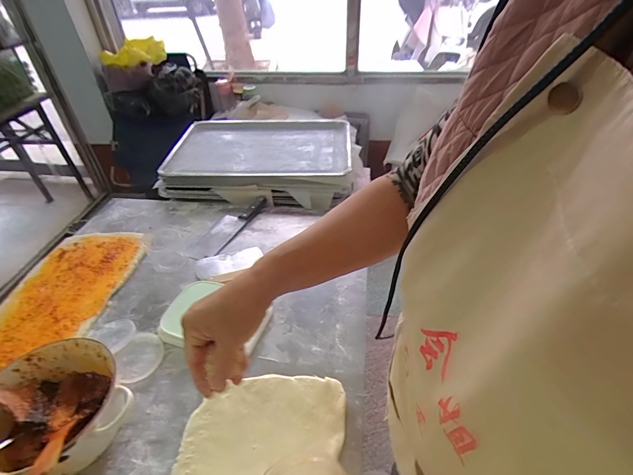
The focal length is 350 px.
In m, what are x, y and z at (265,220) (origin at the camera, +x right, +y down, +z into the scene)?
(-0.141, -0.046, 0.969)

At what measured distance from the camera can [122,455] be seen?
528 millimetres

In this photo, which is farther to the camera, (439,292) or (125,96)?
(125,96)

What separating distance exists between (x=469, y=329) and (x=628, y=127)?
12.1cm

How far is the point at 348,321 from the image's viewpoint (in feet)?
2.324

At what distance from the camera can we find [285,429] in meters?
0.544

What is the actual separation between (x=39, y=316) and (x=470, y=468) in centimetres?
85.5

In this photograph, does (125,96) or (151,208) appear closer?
(151,208)

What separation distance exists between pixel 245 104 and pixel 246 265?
5.022 ft

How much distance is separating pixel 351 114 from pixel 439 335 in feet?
6.742

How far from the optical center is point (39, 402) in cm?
52.8

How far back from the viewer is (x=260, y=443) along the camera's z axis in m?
0.531

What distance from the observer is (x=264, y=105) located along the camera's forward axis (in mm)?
2086

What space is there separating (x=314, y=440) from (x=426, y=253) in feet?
1.355

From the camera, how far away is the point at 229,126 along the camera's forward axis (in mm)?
1373

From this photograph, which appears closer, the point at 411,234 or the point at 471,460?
the point at 471,460

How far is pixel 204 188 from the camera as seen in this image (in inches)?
41.93

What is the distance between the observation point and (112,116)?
2.167 m

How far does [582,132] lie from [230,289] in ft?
1.027

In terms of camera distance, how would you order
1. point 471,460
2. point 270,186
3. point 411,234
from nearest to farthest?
point 471,460 → point 411,234 → point 270,186

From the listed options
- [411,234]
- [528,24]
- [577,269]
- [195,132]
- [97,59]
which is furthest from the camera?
[97,59]

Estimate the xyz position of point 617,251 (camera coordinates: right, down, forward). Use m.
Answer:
(0.102, 0.005, 0.118)

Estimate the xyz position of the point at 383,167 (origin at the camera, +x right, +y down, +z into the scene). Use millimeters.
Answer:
(401, -417, 2088)
